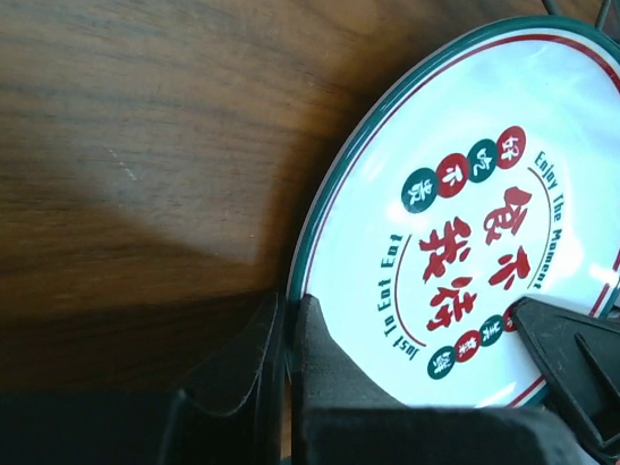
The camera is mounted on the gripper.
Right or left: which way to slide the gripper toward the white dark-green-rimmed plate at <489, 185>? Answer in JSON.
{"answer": "right"}
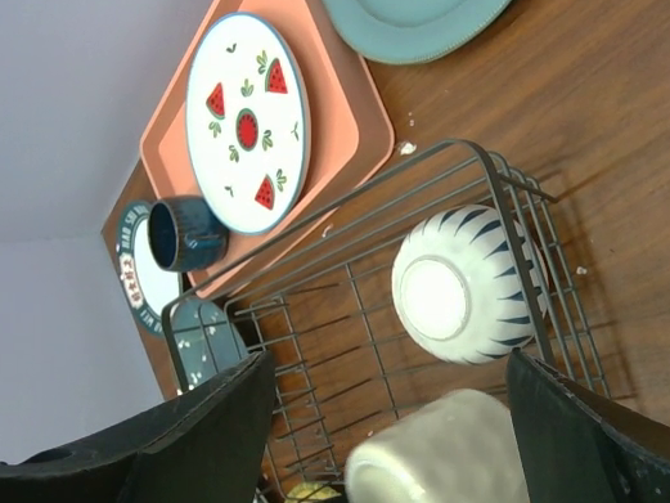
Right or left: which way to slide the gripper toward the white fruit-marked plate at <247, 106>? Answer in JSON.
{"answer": "left"}
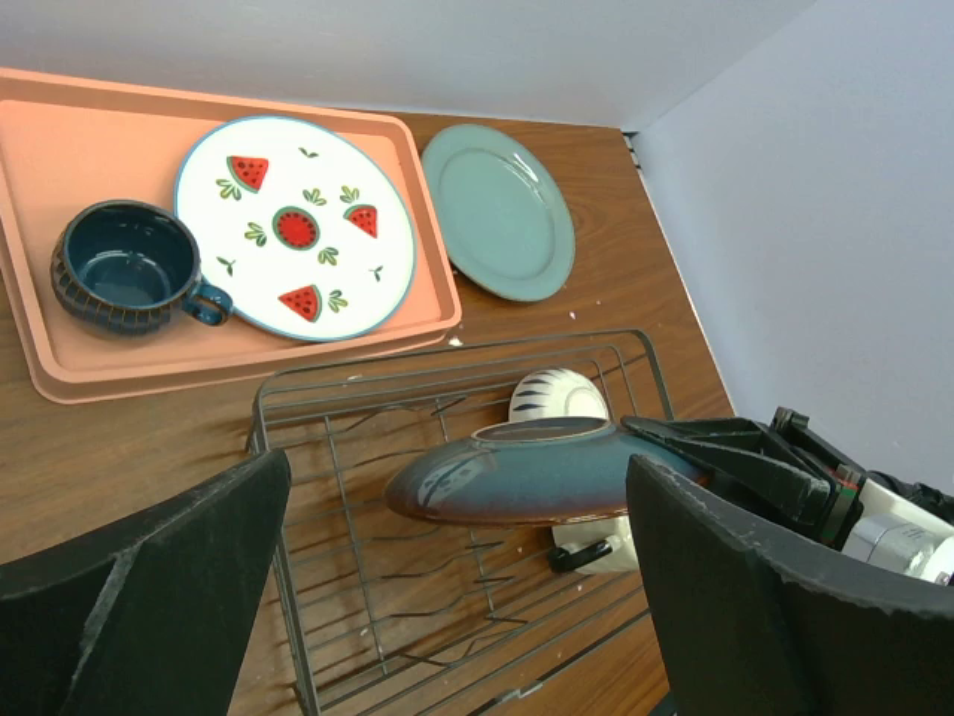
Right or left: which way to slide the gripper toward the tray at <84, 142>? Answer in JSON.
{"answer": "left"}
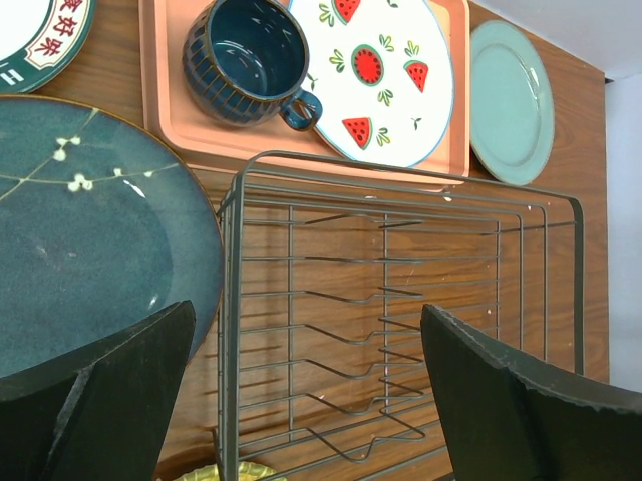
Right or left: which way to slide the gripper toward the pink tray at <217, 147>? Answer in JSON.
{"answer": "left"}
